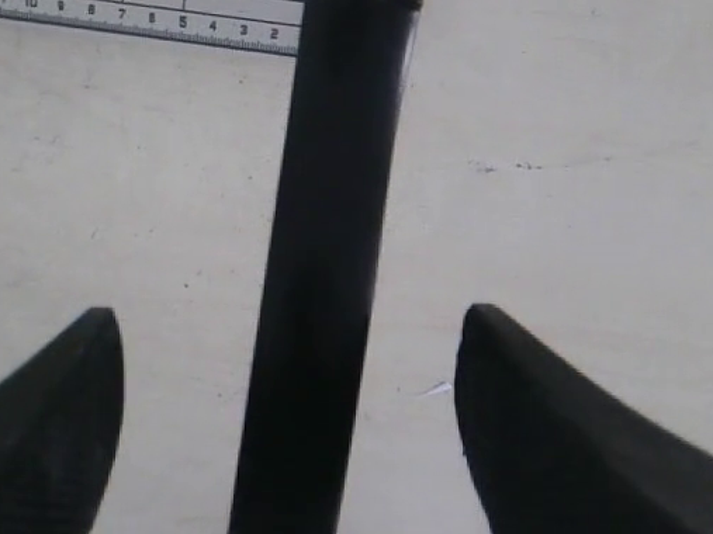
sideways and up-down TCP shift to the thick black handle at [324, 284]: right 0.5 cm / up 1.8 cm
